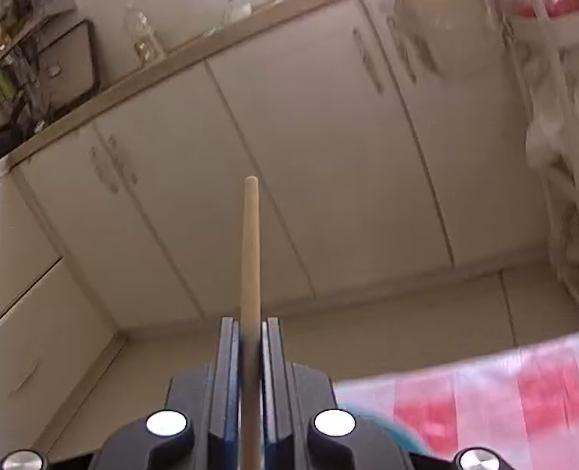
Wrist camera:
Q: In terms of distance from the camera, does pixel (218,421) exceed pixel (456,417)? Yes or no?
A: no
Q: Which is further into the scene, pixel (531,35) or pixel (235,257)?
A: pixel (235,257)
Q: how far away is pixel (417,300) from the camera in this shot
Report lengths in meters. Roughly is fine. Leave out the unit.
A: 1.15
